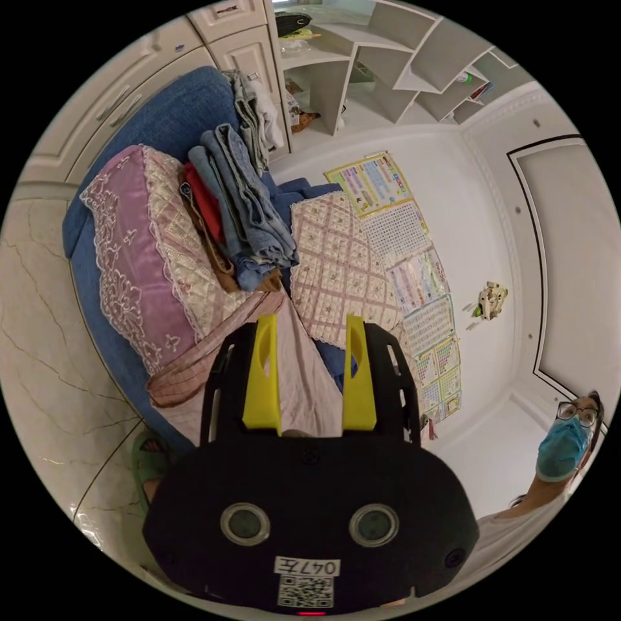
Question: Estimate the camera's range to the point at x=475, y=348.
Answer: Estimated at 2.199 metres.

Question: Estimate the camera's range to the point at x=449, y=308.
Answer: Estimated at 2.001 metres.

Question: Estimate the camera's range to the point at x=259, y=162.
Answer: Estimated at 0.611 metres.

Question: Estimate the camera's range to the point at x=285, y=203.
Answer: Estimated at 1.082 metres.

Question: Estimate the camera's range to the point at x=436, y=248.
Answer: Estimated at 1.798 metres.

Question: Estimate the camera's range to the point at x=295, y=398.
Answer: Estimated at 0.538 metres.

